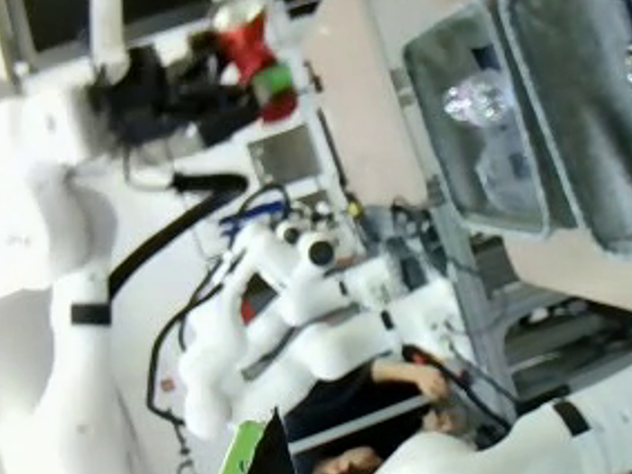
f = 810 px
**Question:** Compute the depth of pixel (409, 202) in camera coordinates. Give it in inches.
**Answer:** 79.1 inches

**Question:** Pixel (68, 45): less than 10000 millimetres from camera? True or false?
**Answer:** True

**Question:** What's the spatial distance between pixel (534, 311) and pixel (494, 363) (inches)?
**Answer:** 11.7 inches

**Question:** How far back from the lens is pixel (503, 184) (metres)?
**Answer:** 0.928 metres

